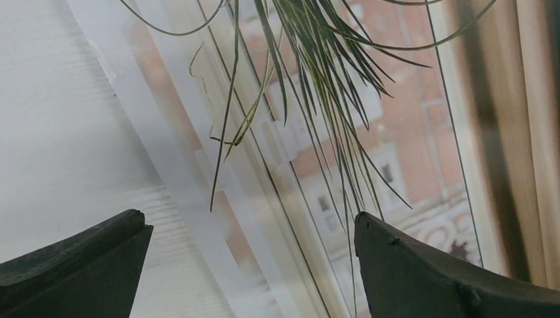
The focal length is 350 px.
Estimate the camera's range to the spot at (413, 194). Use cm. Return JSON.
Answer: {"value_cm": 22.5}
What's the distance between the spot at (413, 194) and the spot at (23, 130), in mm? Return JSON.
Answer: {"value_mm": 226}
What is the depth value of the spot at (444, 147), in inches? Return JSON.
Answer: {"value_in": 8.7}
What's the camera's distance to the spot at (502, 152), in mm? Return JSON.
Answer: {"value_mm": 230}
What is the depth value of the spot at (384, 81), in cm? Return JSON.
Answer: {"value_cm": 20.3}
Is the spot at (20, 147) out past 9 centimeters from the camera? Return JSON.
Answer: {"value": true}
